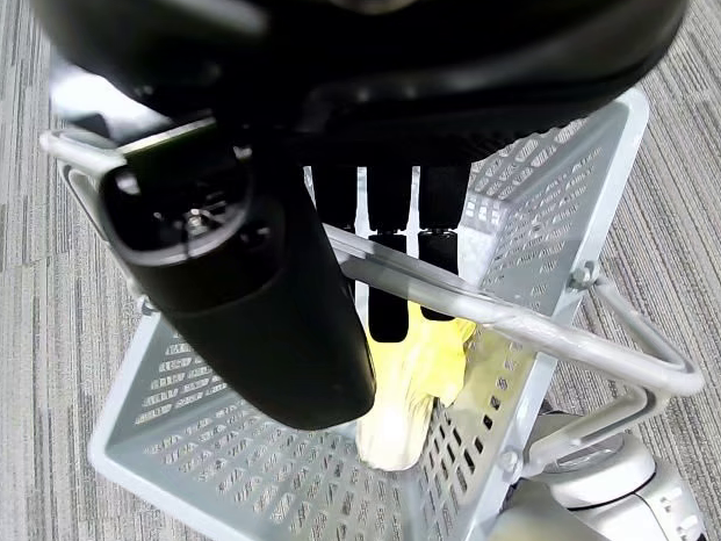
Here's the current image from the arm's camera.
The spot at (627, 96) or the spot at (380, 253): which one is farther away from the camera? spot at (627, 96)
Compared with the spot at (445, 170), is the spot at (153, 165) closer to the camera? yes
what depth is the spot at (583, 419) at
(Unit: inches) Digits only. 7.3
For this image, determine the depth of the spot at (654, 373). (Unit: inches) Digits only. 4.6
